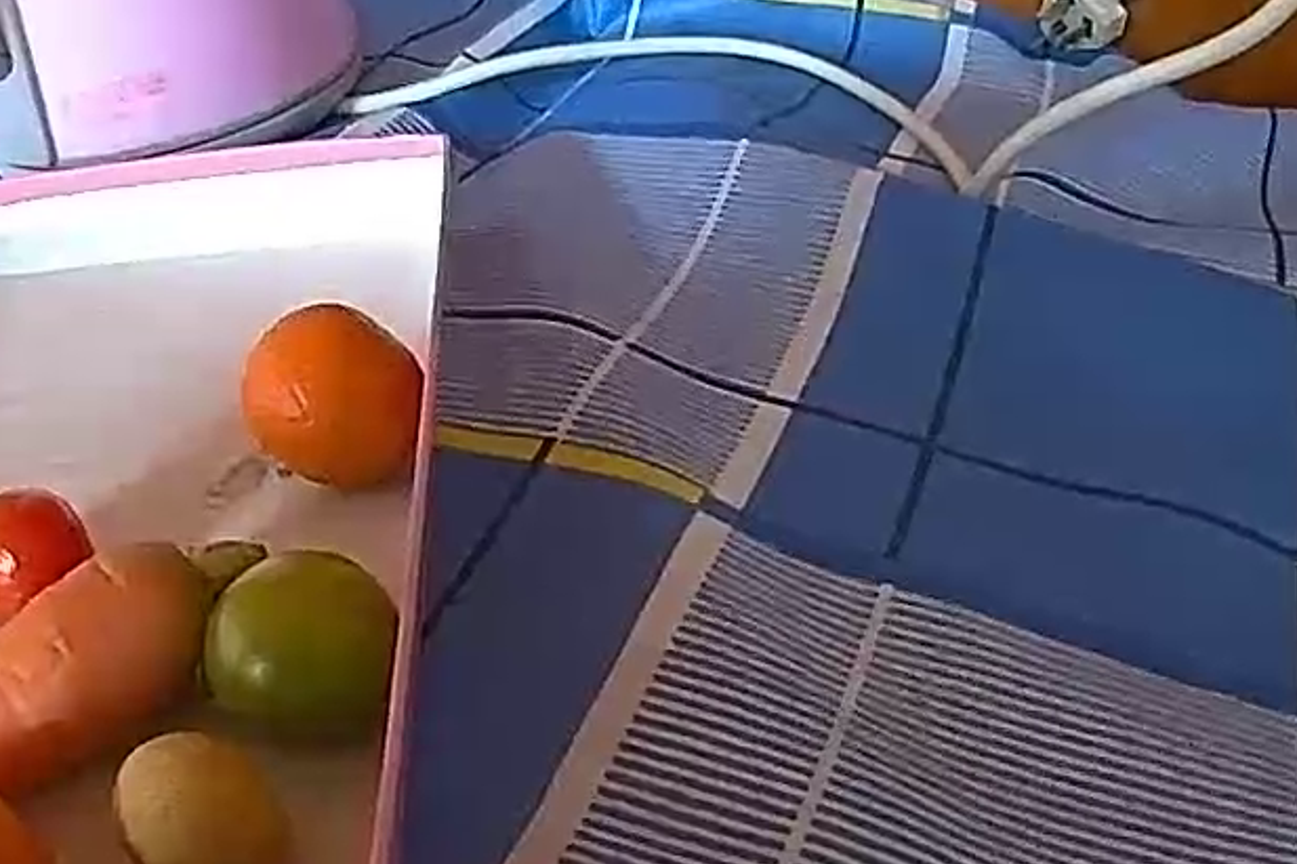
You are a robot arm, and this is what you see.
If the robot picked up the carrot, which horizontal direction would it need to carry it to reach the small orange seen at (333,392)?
right
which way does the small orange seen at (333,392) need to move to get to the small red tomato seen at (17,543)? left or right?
left
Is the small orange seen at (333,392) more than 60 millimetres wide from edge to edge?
no
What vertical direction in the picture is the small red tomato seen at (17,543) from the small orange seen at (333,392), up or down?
down
